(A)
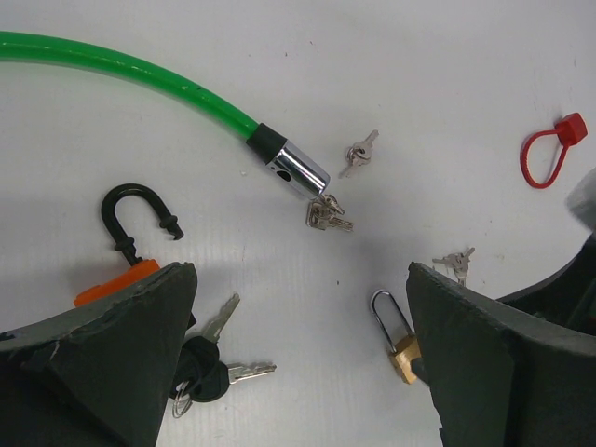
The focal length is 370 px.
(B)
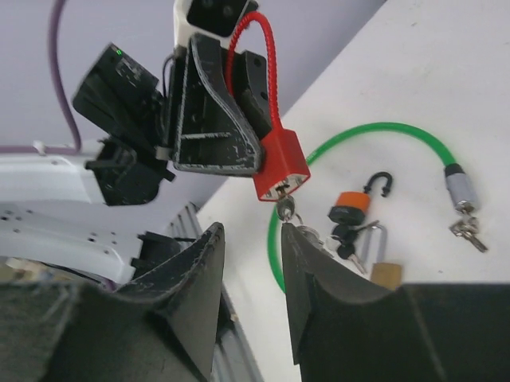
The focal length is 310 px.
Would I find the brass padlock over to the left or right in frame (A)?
right
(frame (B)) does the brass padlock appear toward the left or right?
right
